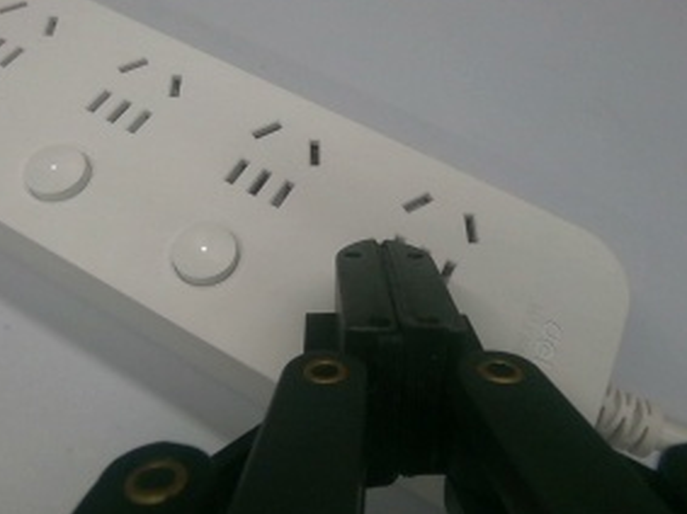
sensor-to-surface at (212, 47) distance (metres)	0.184
power strip position in the image	(207, 170)
the surface at (202, 340) observed depth (metres)	0.108
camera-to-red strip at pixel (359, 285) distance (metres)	not in this picture
